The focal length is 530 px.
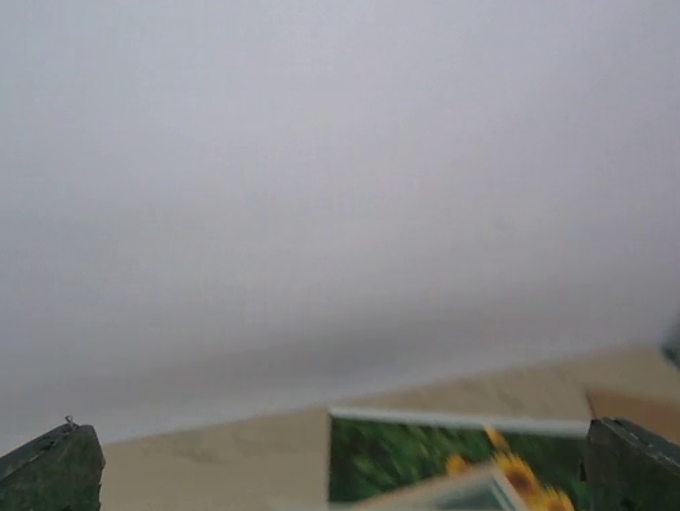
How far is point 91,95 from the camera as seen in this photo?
1.444 feet

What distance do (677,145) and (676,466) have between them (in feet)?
2.511

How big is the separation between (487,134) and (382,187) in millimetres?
132

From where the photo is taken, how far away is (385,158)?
1.858ft

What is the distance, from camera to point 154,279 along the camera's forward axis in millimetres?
553

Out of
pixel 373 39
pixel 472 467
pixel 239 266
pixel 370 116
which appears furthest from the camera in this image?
pixel 472 467

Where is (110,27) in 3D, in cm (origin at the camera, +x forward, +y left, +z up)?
(41.9, 18.4, 18.3)

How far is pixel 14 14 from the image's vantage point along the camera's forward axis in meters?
0.393

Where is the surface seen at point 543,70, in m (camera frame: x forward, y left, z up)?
(0.570, -0.221, 0.201)

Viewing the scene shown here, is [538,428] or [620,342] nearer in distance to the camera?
[538,428]

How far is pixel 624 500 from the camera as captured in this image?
8.1cm

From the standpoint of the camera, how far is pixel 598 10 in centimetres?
55.2

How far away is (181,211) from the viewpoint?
1.714 feet

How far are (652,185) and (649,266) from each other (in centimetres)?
15.9

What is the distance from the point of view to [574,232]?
723mm

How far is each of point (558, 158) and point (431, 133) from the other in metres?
0.186

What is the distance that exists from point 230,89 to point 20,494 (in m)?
0.448

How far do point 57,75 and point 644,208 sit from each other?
2.424 ft

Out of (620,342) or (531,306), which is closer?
(531,306)

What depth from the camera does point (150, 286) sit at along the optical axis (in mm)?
556

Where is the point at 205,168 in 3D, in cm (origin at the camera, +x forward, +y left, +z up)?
(50.8, 13.0, 8.4)

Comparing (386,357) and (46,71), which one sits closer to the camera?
(46,71)

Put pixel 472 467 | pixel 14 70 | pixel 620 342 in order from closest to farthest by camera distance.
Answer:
pixel 14 70 → pixel 472 467 → pixel 620 342
